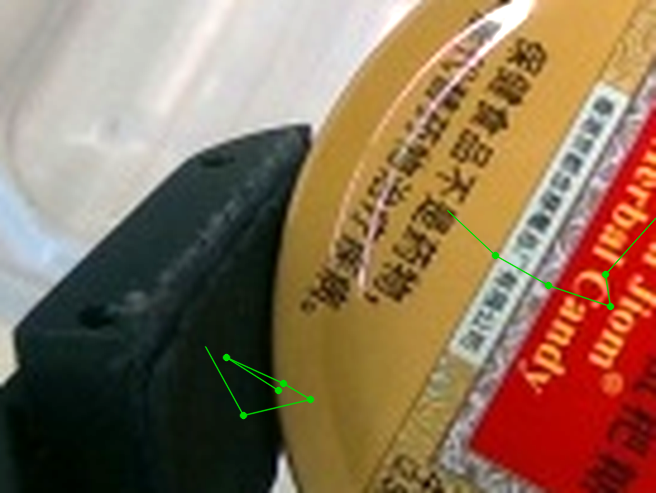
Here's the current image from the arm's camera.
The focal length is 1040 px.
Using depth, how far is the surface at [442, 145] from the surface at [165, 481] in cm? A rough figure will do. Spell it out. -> Three centimetres
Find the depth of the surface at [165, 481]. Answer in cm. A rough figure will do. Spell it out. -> Seven centimetres
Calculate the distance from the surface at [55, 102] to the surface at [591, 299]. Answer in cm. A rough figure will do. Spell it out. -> Twenty-three centimetres
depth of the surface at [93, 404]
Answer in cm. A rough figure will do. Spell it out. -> Seven centimetres
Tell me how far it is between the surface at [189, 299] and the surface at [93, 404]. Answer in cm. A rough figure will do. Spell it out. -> One centimetre
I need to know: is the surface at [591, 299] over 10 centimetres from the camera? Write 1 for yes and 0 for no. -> 0
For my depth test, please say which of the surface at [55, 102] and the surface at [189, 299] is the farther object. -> The surface at [55, 102]
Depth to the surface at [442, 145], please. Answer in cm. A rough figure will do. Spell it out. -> Eight centimetres
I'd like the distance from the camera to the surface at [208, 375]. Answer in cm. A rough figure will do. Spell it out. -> Eight centimetres
